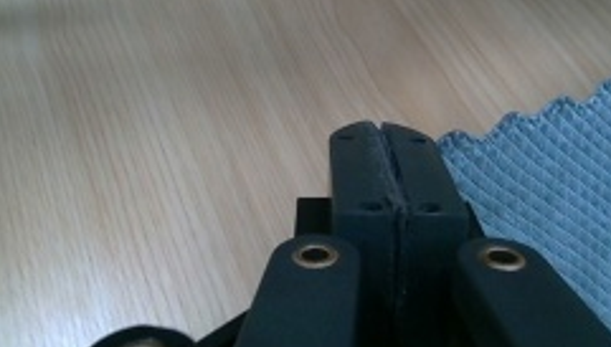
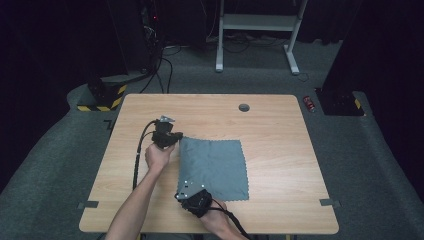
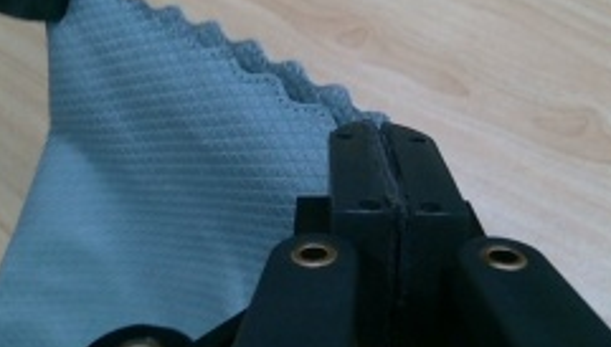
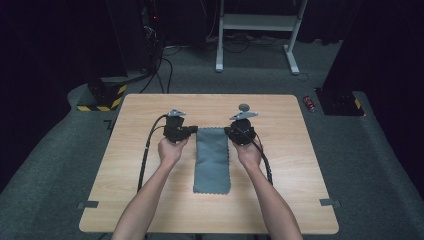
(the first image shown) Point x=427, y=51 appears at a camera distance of 7 inches.
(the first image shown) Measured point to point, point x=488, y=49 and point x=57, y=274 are 6 inches apart.
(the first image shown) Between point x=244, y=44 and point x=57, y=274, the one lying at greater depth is point x=244, y=44.
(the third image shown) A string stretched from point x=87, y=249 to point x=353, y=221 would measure 5 inches.
